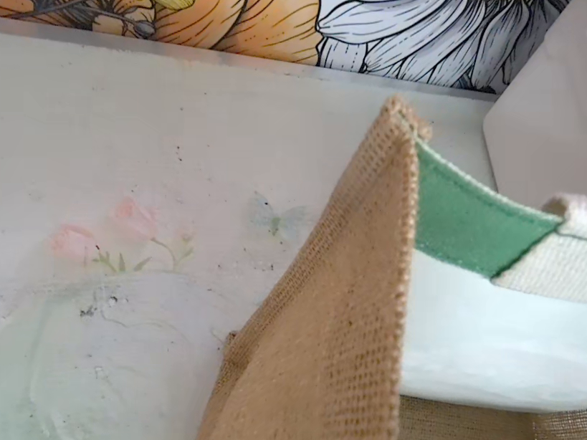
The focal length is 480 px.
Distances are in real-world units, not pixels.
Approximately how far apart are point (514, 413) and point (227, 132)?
0.299 meters

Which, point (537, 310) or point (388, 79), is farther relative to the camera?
point (388, 79)

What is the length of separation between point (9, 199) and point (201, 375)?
0.487 feet

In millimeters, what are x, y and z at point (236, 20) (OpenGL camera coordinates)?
(-40, 146, -418)

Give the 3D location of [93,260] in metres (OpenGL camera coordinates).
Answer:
(-0.118, -0.025, -0.319)

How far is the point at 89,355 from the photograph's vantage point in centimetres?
29.4

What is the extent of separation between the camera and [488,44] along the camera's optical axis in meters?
0.461

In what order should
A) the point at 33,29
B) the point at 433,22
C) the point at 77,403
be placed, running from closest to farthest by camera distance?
1. the point at 77,403
2. the point at 33,29
3. the point at 433,22

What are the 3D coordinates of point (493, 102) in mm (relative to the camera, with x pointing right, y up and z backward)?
(209, 113, -487)

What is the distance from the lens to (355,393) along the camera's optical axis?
10.8 cm

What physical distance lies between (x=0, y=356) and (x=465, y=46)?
1.415ft

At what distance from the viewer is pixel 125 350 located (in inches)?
11.80

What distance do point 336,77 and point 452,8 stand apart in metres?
0.115

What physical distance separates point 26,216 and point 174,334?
10.7cm

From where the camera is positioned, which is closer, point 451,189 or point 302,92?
point 451,189

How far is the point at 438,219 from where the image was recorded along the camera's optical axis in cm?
11.8

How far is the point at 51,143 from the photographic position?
34.5 cm

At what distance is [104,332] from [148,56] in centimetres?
19.6

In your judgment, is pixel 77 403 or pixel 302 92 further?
pixel 302 92

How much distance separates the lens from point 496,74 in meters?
0.497

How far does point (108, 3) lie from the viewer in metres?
0.397

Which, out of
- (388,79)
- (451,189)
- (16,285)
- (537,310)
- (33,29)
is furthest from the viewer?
(388,79)

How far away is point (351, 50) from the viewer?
17.78 inches
